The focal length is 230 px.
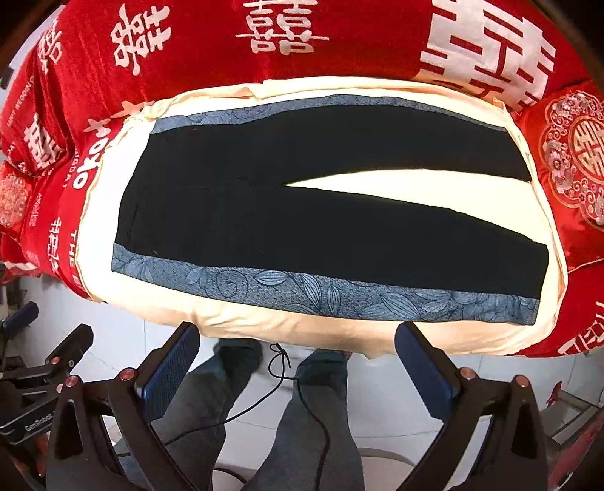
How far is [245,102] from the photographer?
1.331ft

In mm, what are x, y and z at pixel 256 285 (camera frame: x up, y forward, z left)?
(-38, 303, 52)

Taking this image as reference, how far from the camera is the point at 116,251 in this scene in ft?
1.121

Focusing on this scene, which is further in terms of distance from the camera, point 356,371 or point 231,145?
point 356,371

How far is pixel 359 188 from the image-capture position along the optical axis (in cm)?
29.7

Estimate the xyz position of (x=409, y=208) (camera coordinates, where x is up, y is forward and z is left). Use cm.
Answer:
(6.5, 27.9, -15.2)

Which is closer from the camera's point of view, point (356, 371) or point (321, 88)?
point (321, 88)

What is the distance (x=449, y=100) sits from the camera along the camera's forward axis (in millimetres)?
301

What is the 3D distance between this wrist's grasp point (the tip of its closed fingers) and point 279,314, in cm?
18.8

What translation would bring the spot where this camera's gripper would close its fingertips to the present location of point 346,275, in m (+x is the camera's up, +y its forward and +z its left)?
(0.014, 0.148, -0.061)

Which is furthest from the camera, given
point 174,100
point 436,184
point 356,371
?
point 356,371

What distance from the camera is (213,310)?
1.127ft

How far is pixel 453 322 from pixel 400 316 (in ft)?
0.298

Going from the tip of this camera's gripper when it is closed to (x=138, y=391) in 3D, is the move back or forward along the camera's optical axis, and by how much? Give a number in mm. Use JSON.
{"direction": "back", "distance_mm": 70}

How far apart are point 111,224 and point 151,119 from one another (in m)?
0.276

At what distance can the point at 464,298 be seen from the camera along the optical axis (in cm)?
24.3

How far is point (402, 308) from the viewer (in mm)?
261

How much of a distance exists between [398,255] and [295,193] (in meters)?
0.157

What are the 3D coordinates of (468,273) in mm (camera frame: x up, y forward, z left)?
(-22, 246, -230)

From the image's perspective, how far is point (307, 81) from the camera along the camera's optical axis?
1.180ft

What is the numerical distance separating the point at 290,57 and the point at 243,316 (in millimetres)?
468

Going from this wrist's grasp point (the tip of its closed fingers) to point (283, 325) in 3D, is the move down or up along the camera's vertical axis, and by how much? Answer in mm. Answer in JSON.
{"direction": "down", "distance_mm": 61}

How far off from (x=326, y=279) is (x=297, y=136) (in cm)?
22.4

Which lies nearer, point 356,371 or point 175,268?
point 175,268

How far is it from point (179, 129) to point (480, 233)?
558mm

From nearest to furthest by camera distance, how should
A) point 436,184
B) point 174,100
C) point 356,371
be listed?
1. point 436,184
2. point 174,100
3. point 356,371

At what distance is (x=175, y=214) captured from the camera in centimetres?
33.2
